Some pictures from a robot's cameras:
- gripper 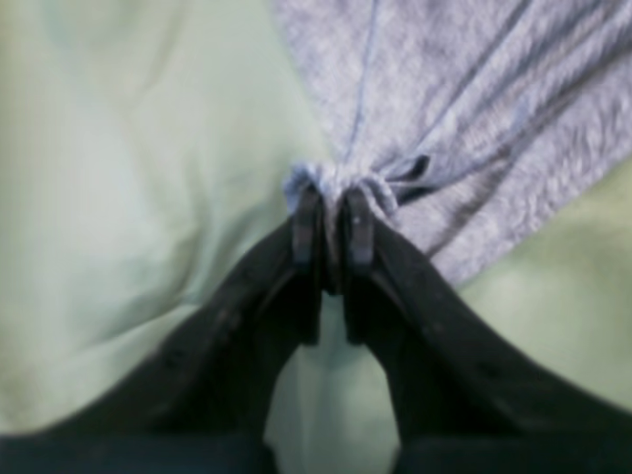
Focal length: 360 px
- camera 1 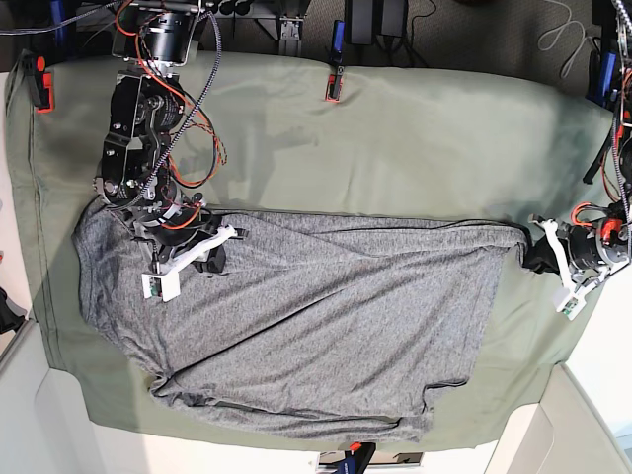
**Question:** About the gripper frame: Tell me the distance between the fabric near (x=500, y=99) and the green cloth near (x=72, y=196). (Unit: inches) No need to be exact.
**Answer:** about 9 inches

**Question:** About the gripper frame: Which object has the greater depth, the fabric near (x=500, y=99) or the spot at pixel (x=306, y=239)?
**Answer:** the fabric near (x=500, y=99)

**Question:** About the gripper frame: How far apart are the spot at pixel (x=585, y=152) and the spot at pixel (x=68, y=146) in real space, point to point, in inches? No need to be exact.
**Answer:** about 10 inches

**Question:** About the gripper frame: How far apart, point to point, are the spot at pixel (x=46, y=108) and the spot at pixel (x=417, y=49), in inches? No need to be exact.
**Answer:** about 8 inches

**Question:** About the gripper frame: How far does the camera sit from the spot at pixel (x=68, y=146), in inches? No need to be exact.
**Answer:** about 8 inches

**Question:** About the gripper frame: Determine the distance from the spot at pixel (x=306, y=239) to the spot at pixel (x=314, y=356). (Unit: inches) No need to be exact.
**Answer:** about 4 inches

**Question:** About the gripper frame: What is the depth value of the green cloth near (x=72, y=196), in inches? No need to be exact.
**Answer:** about 8 inches

